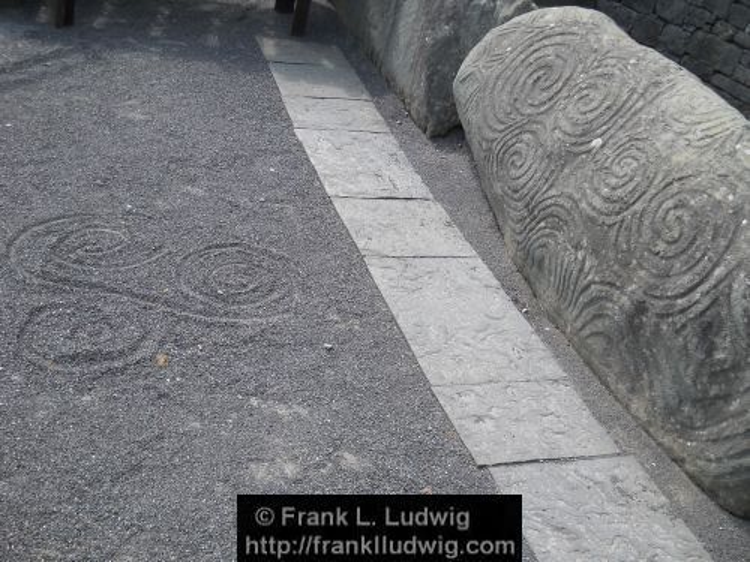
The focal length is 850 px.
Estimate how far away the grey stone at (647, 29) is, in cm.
655.1
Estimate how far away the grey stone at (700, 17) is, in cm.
607.8
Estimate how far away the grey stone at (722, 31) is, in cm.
590.6
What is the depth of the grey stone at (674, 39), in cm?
629.3
